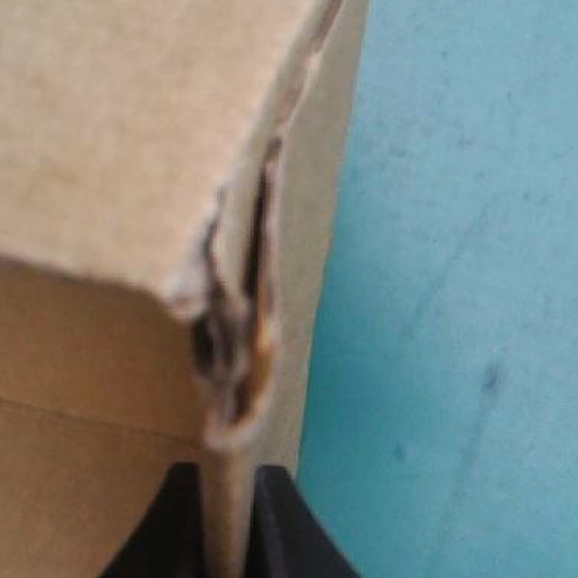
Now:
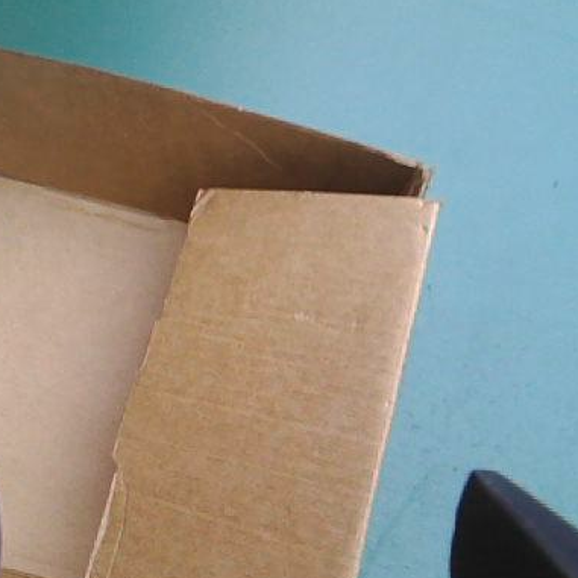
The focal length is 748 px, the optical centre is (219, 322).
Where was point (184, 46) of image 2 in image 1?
out of view
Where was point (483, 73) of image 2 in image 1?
out of view
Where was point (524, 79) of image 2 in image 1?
out of view
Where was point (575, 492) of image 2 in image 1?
out of view
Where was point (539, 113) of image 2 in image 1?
out of view
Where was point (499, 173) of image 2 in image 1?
out of view
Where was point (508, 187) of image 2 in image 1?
out of view
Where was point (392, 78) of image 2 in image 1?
out of view
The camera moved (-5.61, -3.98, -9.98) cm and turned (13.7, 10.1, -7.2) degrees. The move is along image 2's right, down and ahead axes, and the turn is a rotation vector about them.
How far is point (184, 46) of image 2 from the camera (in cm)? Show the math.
Match in image 1: out of view, so can't triangulate
Depth ≈ 39.3 cm
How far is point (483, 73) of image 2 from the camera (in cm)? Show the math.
Match in image 1: out of view, so can't triangulate
Depth ≈ 40.0 cm
